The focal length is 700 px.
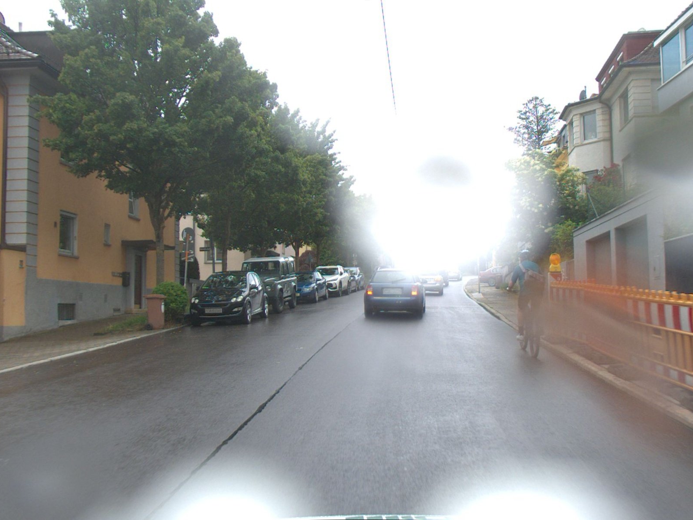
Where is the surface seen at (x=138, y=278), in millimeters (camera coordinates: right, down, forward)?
(-8240, 699, 27960)

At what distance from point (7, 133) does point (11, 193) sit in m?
1.62

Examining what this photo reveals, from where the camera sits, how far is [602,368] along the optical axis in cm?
990

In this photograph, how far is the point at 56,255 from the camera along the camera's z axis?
21756mm

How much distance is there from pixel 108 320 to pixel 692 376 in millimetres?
20715

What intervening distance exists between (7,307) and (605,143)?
28960 mm

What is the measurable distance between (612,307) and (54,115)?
1466 cm

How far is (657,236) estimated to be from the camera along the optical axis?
1444cm

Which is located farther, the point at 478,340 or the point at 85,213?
the point at 85,213

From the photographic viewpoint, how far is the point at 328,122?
137 feet

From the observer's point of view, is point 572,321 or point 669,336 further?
point 572,321

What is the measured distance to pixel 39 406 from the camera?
804cm

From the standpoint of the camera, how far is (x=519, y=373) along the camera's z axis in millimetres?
10045

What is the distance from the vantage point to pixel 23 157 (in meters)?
20.3

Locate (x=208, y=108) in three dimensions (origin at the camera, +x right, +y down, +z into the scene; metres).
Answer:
(-3.99, -4.19, 20.37)

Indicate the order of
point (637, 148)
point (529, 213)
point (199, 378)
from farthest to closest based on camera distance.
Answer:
point (637, 148) > point (529, 213) > point (199, 378)

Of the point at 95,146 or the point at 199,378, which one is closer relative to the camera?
the point at 199,378

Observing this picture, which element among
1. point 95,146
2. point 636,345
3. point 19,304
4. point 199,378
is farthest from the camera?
point 19,304

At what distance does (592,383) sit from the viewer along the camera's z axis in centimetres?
914

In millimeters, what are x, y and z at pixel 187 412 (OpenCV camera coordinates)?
(-1679, 1538, 7463)

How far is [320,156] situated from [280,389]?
28.7 metres

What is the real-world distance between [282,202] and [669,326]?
23720mm

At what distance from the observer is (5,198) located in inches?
796
